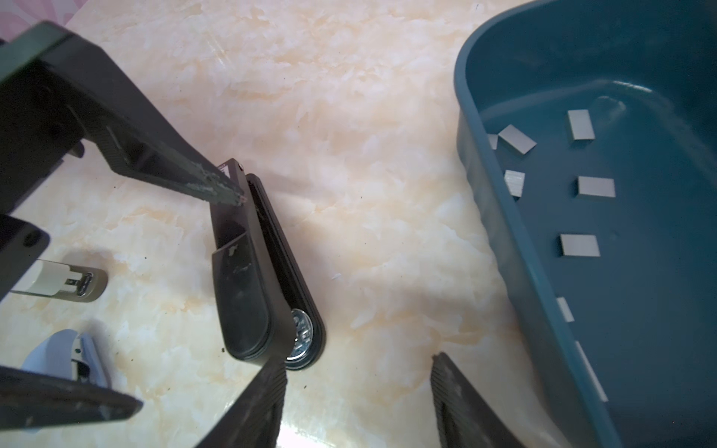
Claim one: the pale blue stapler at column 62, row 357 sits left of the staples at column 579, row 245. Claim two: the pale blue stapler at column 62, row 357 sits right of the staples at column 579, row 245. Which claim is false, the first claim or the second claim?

the second claim

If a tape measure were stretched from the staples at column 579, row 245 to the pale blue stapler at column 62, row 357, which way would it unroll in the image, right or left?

left

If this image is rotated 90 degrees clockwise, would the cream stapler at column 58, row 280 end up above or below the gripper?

above

